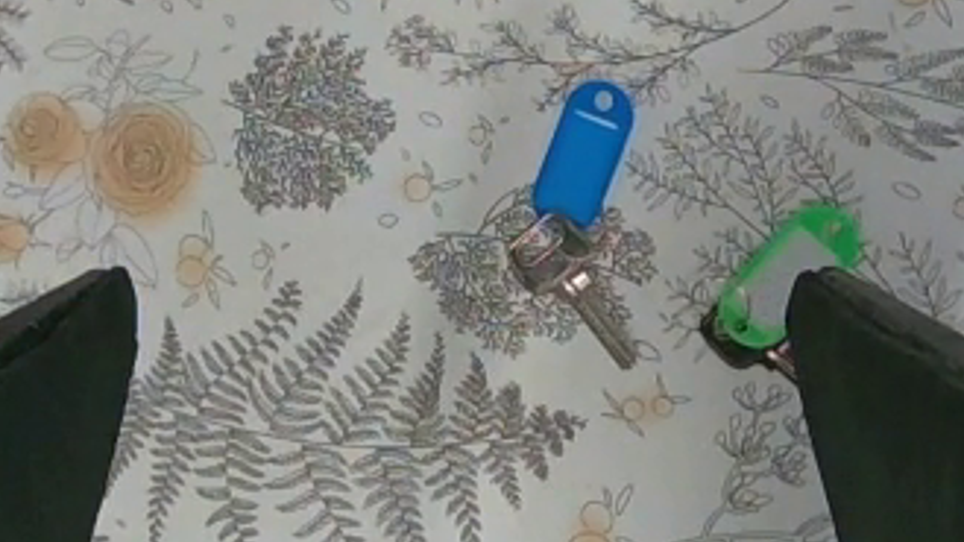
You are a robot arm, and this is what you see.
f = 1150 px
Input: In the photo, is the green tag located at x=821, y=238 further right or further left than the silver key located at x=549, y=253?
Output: Right.
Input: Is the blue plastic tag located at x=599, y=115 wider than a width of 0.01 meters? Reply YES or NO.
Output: YES.
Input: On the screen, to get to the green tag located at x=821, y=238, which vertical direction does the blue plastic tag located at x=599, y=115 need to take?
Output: Down.
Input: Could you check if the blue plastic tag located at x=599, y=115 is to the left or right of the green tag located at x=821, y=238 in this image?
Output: Left.
